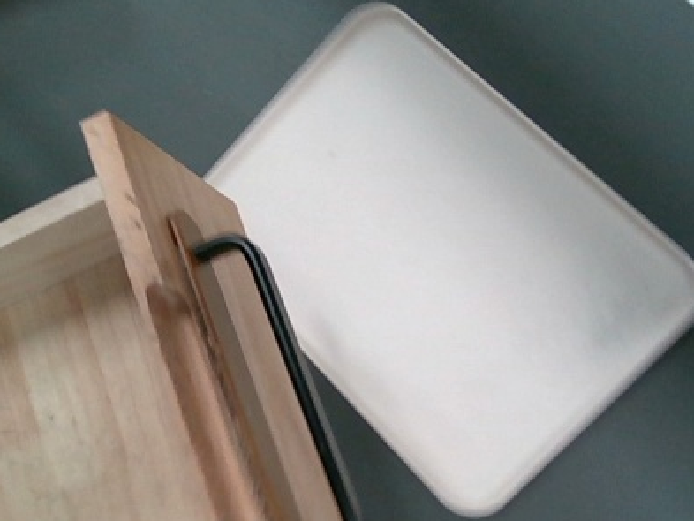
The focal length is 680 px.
<question>Say the depth of the handle at <306, 394>. (in cm)</question>
<answer>Its depth is about 29.5 cm.</answer>
